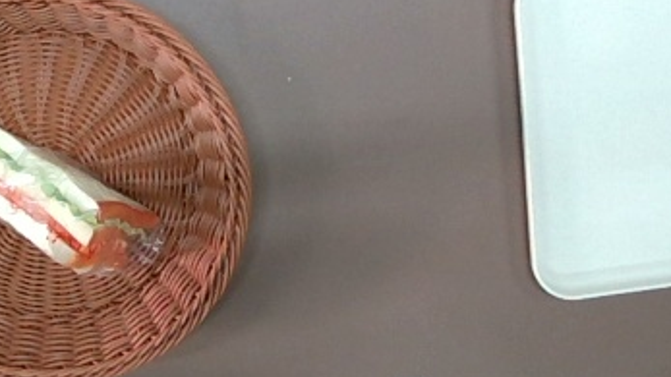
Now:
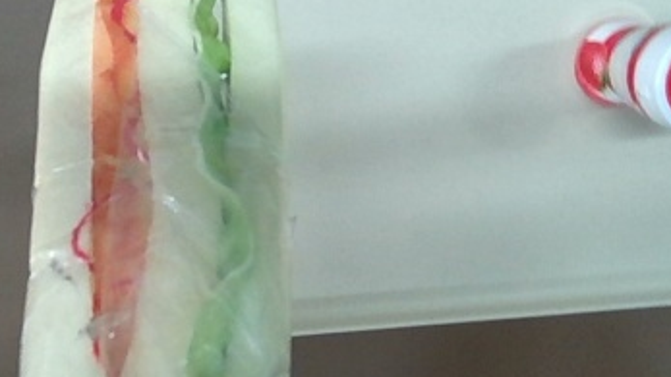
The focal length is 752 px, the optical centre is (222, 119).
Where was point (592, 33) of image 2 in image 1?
out of view
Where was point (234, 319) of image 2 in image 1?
out of view
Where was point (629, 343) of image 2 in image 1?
out of view
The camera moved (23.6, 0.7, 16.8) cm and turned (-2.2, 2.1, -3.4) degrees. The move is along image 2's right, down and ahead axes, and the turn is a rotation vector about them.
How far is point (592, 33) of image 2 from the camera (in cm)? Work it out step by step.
Same point in image 1: out of view, so can't triangulate
Depth by eye ≈ 42.0 cm
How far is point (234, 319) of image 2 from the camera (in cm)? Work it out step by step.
Same point in image 1: out of view, so can't triangulate
Depth by eye ≈ 9.6 cm
